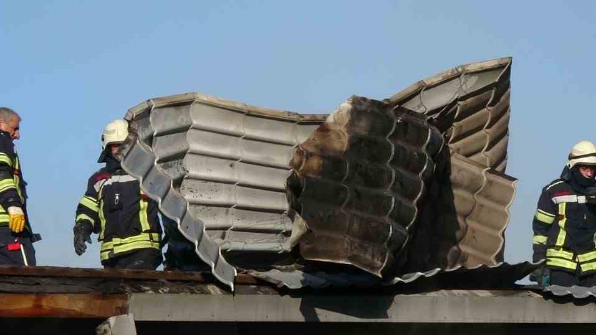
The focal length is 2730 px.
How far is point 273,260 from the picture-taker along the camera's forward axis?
17.9m

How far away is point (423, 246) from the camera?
1769cm

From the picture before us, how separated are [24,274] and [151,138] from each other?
3329mm

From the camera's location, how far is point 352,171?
14.1 m

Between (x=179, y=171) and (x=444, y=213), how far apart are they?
1773 mm

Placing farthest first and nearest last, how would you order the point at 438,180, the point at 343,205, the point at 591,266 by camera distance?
1. the point at 591,266
2. the point at 438,180
3. the point at 343,205

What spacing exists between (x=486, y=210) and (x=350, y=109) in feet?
14.2

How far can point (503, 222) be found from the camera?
60.7ft

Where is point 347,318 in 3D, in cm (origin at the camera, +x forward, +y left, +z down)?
(1502, -27, 83)

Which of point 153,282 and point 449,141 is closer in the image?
point 153,282

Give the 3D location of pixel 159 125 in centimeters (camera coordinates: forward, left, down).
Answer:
(1781, 91, -27)

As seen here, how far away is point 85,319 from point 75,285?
32cm

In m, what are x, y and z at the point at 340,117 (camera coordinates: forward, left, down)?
(14.29, -0.22, -0.26)

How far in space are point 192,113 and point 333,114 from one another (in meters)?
3.79

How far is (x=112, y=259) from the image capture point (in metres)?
20.4

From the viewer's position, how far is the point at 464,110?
742 inches

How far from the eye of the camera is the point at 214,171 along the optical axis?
1786 centimetres

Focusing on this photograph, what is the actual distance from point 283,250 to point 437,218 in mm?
1380

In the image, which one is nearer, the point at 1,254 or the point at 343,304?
the point at 343,304

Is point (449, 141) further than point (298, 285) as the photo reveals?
Yes

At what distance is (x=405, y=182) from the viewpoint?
14891 mm

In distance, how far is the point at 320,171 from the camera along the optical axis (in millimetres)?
13805

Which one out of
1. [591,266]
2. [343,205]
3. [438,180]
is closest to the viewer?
[343,205]
